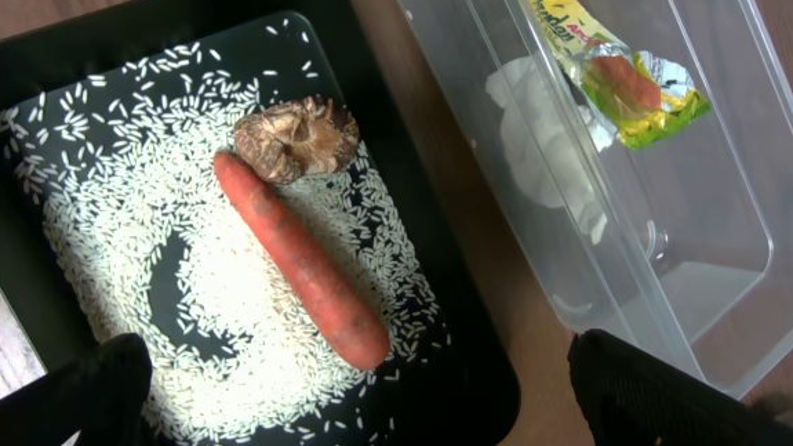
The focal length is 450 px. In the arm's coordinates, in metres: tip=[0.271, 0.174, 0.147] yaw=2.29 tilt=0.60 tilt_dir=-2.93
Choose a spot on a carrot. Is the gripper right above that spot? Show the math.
Carrot: at (350, 326)
Going straight down, the gripper lands at: (268, 276)
Error right in the image: about 0.037 m
Error up in the image: about -0.022 m
Image right, in the arm's axes = (cos(yaw), sin(yaw)) = (cos(2.29), sin(2.29)) = (-0.659, 0.752)
Image up, in the arm's axes = (-sin(yaw), cos(yaw)) = (-0.752, -0.659)
Move = error right * image right + error up * image up = 0.037 * (-0.659, 0.752) + (-0.022) * (-0.752, -0.659) = (-0.008, 0.042) m
Goal = tip + move = (0.271, 0.174) + (-0.008, 0.042) = (0.263, 0.216) m
Distance to move = sqrt((-0.008)^2 + 0.042^2) = 0.043 m
Lined up (within 0.02 m)? 0.043 >= 0.02, so no
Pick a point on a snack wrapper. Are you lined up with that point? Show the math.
Snack wrapper: at (639, 87)
Going straight down, the gripper lands at: (268, 276)
Error right in the image: about 0.177 m
Error up in the image: about 0.100 m
Image right, in the arm's axes = (cos(yaw), sin(yaw)) = (cos(2.29), sin(2.29)) = (-0.659, 0.752)
Image up, in the arm's axes = (-sin(yaw), cos(yaw)) = (-0.752, -0.659)
Move = error right * image right + error up * image up = 0.177 * (-0.659, 0.752) + 0.100 * (-0.752, -0.659) = (-0.192, 0.067) m
Goal = tip + move = (0.271, 0.174) + (-0.192, 0.067) = (0.079, 0.241) m
Distance to move = sqrt((-0.192)^2 + 0.067^2) = 0.203 m
Lined up (within 0.02 m)? 0.203 >= 0.02, so no
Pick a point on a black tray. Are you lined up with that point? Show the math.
Black tray: at (37, 61)
Going straight down, the gripper lands at: (268, 276)
Error right in the image: about -0.105 m
Error up in the image: about 0.099 m
Image right, in the arm's axes = (cos(yaw), sin(yaw)) = (cos(2.29), sin(2.29)) = (-0.659, 0.752)
Image up, in the arm's axes = (-sin(yaw), cos(yaw)) = (-0.752, -0.659)
Move = error right * image right + error up * image up = -0.105 * (-0.659, 0.752) + 0.099 * (-0.752, -0.659) = (-0.005, -0.144) m
Goal = tip + move = (0.271, 0.174) + (-0.005, -0.144) = (0.266, 0.030) m
Distance to move = sqrt((-0.005)^2 + (-0.144)^2) = 0.144 m
Lined up (within 0.02 m)? 0.144 >= 0.02, so no
